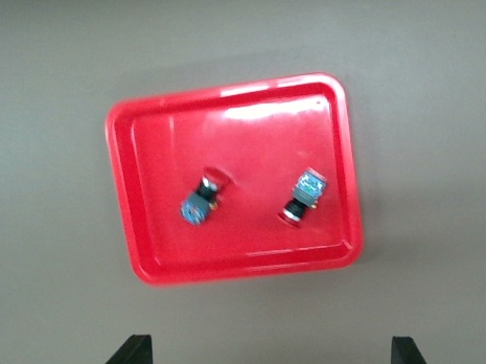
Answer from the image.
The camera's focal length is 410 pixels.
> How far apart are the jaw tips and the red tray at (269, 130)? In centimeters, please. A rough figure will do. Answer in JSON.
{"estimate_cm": 43}
